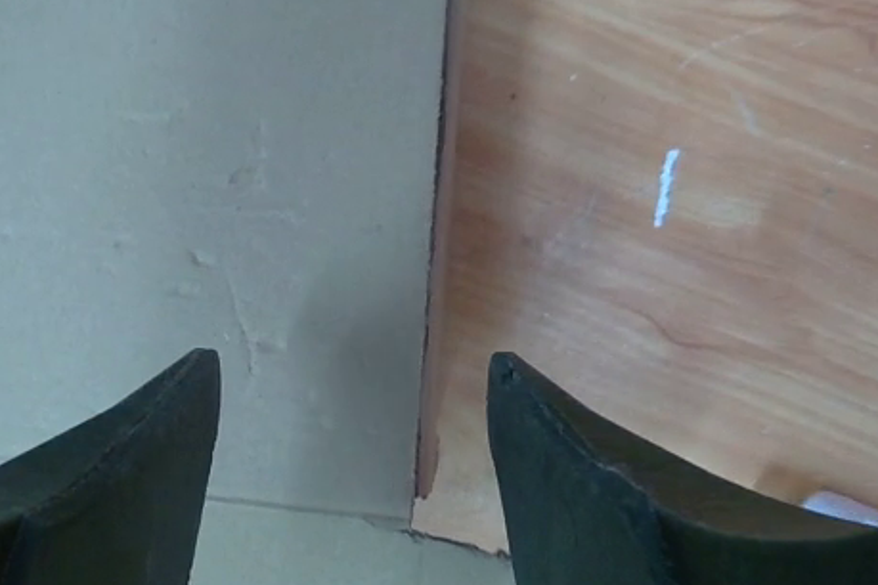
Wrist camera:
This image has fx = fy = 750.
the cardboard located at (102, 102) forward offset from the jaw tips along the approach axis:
0.078 m
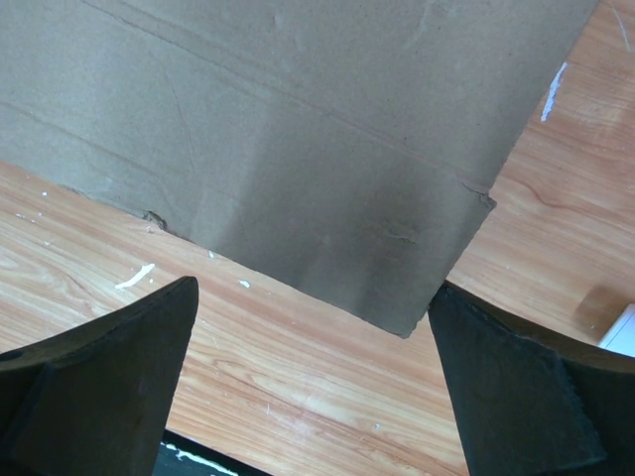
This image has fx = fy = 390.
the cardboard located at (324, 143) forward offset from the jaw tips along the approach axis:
0.018 m
